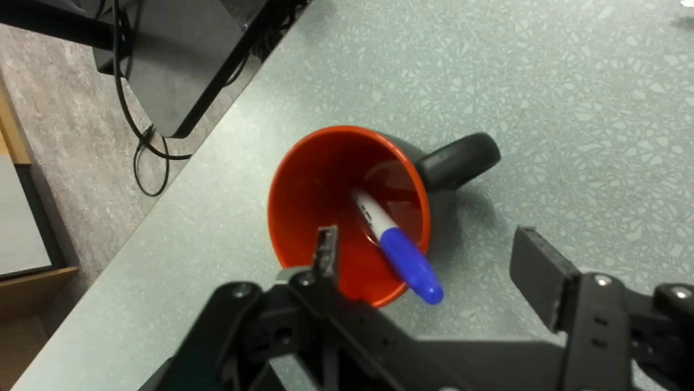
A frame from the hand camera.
[request] Taking 13 cm as the threshold, is the marker seen at <396, 248> beyond it from the camera? Return JSON.
[reply] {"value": true}
[request] What's the distance to point <605, 360> from the camera position in centimeters? Return JSON.
[reply] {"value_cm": 7.9}
[request] From where this photo was taken, how far away is point <515, 50> in centimeters? Return JSON.
[reply] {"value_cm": 22.4}
